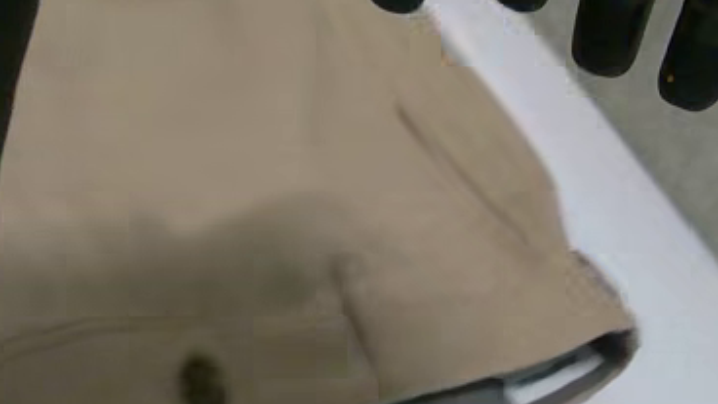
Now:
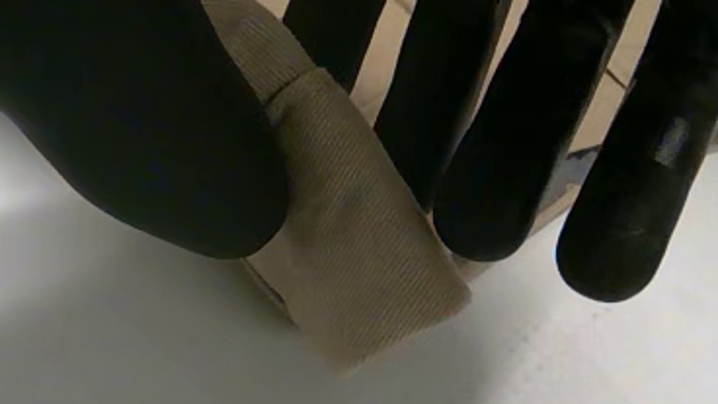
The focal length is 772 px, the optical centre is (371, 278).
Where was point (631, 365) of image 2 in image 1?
out of view
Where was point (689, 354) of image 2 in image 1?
out of view
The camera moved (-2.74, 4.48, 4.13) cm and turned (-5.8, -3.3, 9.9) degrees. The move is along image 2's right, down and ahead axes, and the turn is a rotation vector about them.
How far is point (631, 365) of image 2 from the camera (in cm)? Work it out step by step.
In image 1: out of view, so can't triangulate
Estimated depth: about 21.0 cm
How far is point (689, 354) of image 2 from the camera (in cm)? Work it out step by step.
In image 1: out of view, so can't triangulate
Estimated depth: about 22.7 cm
